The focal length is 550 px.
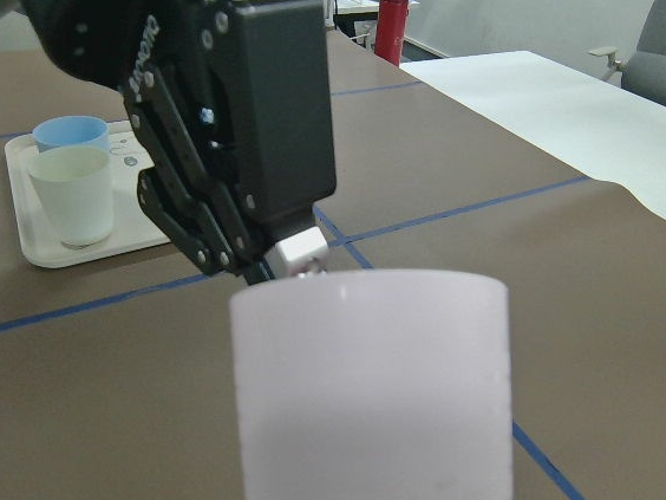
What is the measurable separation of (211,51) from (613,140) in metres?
1.179

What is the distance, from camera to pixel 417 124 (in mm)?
879

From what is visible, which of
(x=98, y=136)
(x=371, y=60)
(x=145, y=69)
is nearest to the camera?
(x=145, y=69)

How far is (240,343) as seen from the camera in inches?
5.14

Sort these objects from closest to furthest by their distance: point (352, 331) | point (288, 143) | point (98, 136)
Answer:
point (352, 331) < point (288, 143) < point (98, 136)

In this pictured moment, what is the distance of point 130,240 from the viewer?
1.886ft

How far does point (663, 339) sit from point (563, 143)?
0.695m

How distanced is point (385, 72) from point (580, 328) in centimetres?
72.0

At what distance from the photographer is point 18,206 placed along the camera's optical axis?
60.2 centimetres

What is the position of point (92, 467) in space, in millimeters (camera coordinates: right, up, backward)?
(-163, -148, -371)

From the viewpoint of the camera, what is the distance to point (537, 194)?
0.720 m

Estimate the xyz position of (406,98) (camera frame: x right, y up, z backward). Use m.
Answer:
(0.132, 0.271, -0.975)

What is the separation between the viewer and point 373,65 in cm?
111.3

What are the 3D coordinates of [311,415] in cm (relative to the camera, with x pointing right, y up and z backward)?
(-0.5, -3.4, -11.4)

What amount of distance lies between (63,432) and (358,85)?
79.4cm

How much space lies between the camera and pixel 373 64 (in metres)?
1.120

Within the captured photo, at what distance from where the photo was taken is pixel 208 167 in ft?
0.606

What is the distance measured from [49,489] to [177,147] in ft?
0.939

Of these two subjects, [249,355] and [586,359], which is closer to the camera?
[249,355]

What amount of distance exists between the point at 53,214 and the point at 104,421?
234mm

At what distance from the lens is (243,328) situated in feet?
0.422

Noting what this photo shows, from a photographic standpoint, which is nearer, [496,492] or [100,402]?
[496,492]
